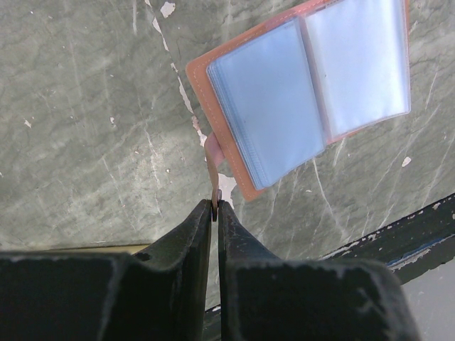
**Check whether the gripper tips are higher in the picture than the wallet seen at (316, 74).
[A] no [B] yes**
A

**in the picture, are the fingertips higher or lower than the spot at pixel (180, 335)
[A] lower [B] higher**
B

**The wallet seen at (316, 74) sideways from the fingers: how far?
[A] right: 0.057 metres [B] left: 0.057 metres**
A

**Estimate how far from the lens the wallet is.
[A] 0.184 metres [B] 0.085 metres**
A

